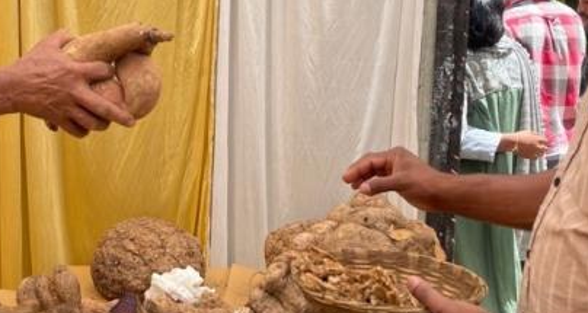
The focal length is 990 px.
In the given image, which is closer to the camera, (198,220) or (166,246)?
(166,246)

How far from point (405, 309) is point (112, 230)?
7.15 ft

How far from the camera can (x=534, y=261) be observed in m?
1.95

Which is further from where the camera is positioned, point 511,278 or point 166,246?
point 511,278

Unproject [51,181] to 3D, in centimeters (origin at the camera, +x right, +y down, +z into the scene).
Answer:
(-112, 11, 447)

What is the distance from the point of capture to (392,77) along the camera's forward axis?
15.0 ft

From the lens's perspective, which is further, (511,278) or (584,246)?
(511,278)

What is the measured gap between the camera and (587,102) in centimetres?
198

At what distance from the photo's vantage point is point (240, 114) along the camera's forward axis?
4.60 metres

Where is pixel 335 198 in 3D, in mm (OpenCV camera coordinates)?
(192, 200, 4687)

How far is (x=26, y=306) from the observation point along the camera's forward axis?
10.3 feet

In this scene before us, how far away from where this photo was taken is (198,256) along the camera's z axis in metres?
3.98

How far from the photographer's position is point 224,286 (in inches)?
162

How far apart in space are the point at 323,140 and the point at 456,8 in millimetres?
826

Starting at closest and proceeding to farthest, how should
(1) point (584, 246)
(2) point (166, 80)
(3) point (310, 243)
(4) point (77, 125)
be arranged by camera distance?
1. (1) point (584, 246)
2. (4) point (77, 125)
3. (3) point (310, 243)
4. (2) point (166, 80)

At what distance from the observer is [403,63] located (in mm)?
4518

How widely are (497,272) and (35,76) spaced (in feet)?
12.1

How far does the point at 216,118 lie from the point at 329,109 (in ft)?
1.72

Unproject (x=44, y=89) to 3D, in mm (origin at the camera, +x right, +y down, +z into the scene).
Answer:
(-558, -150, 2175)

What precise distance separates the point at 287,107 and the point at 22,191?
1.29 m

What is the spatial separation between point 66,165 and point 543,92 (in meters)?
2.65

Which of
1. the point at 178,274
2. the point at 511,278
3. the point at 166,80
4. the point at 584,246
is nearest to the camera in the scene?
the point at 584,246

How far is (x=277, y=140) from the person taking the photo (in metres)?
4.61
